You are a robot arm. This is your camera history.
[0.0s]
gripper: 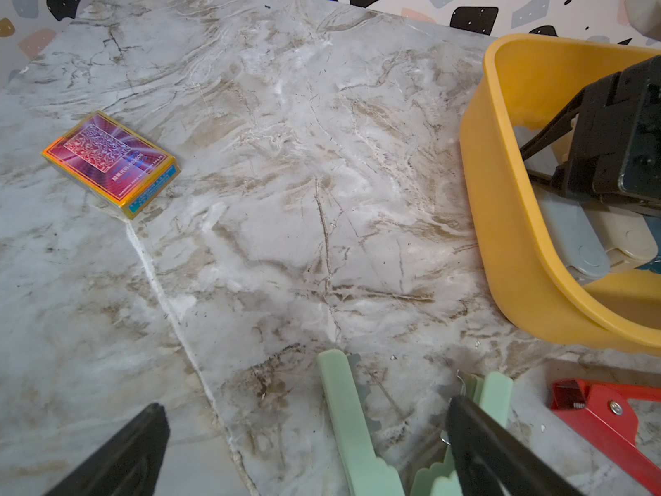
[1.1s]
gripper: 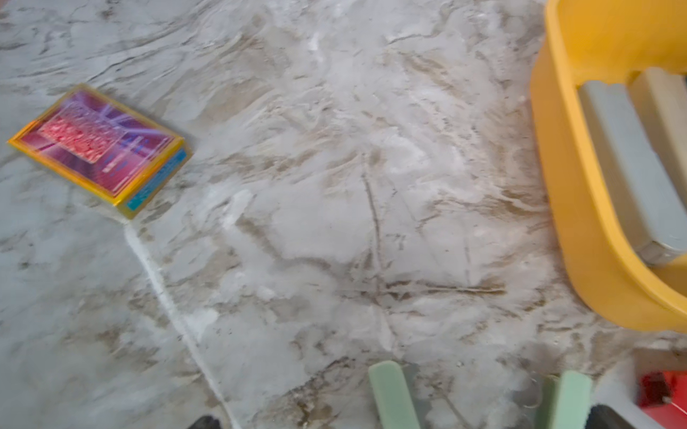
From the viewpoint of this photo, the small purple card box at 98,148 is 261 mm away.
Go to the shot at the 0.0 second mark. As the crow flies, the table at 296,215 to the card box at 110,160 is 156 mm.
